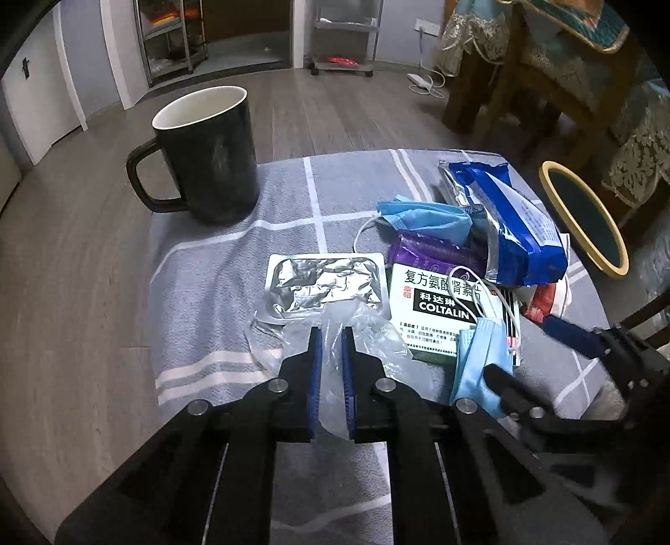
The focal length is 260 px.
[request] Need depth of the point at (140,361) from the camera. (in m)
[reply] About 0.364 m.
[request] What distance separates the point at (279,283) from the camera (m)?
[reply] About 0.204 m.
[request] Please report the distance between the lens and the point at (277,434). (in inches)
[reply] About 2.4 in.
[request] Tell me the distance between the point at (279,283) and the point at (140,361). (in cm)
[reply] About 38.7 cm.
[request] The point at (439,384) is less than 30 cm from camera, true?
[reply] Yes.
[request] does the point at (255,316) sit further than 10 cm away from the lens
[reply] Yes.
